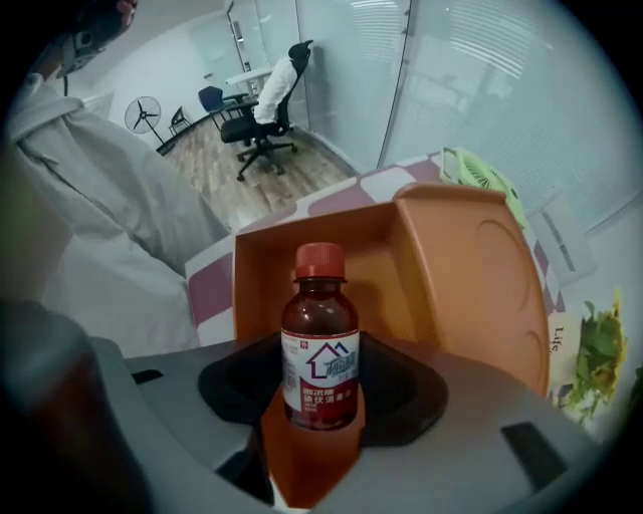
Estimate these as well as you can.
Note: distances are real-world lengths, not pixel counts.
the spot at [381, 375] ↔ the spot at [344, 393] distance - 26 millimetres
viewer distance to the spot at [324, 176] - 1217 millimetres
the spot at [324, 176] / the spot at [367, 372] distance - 1370 millimetres
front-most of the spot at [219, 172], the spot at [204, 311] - The spot at [204, 311]
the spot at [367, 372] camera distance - 72 millimetres
